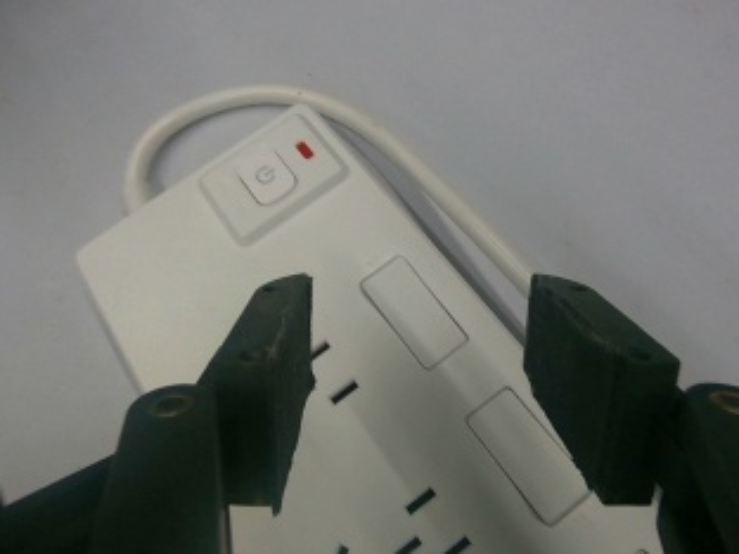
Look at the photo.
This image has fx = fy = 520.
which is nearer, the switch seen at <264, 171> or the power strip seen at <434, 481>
The power strip

